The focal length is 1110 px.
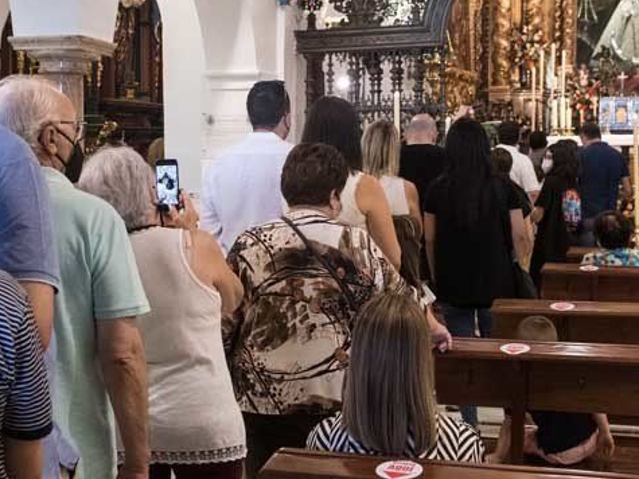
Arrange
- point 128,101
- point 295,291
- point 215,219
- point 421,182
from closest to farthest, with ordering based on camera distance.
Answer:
point 295,291, point 215,219, point 421,182, point 128,101

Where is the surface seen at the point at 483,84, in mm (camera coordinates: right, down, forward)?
(2558, -2429, 17426)

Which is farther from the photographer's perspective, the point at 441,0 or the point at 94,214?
the point at 441,0

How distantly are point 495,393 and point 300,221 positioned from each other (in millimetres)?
1458

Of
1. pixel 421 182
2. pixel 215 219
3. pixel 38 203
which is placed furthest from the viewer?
pixel 421 182

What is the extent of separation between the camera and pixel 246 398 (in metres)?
3.51

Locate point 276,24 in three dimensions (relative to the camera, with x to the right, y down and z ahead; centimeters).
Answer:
(-47, -232, 1195)

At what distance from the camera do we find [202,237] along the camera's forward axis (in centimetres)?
314

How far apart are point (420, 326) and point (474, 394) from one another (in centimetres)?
199

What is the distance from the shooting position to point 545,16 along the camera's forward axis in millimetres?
17724

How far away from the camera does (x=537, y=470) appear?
2.79 meters

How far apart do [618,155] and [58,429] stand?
26.7 feet

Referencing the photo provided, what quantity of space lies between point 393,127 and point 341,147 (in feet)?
3.10

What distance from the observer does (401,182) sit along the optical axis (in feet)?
17.8

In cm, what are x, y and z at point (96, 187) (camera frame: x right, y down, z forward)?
(-59, -14, 289)

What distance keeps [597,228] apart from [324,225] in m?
4.09

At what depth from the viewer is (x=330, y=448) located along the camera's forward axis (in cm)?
294

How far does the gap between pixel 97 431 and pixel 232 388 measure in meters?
0.67

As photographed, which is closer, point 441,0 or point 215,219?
point 215,219

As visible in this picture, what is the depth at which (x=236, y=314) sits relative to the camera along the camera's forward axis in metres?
3.50

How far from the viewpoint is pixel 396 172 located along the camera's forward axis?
5.58m

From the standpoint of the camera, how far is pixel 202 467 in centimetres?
310
